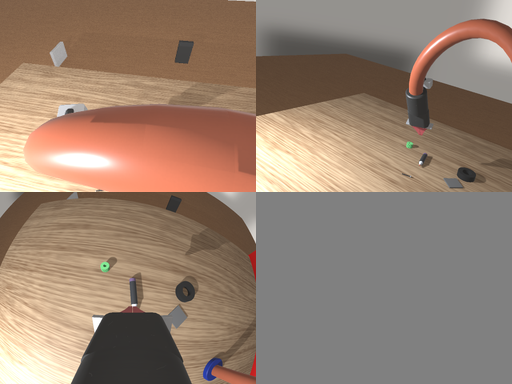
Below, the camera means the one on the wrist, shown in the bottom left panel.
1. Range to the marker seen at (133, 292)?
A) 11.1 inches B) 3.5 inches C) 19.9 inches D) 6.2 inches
A) 11.1 inches
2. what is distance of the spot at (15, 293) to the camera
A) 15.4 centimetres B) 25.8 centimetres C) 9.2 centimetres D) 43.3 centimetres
B) 25.8 centimetres
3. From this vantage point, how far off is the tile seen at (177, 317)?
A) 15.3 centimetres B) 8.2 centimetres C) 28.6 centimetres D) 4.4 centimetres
C) 28.6 centimetres
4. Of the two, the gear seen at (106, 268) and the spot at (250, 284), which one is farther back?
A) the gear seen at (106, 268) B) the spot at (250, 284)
B) the spot at (250, 284)
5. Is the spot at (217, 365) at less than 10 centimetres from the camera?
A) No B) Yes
A) No
